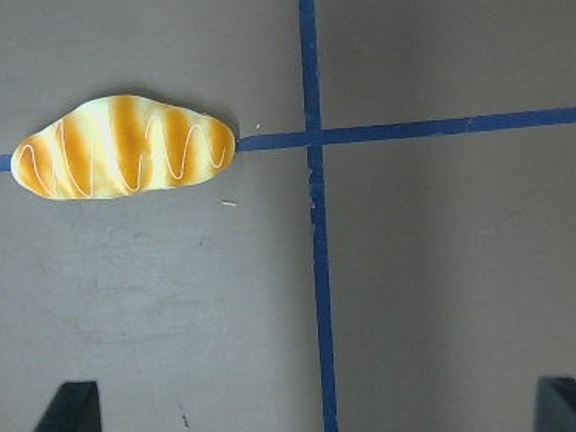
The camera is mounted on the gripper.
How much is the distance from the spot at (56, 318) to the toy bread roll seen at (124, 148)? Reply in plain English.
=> The real-world distance between the spot at (56, 318) and the toy bread roll seen at (124, 148) is approximately 5.4 inches.
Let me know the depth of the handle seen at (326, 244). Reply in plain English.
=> I can't tell, because I don't see any handle.
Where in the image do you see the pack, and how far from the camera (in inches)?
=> I can't see the pack here.
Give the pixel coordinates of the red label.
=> I can't find the red label in this picture.
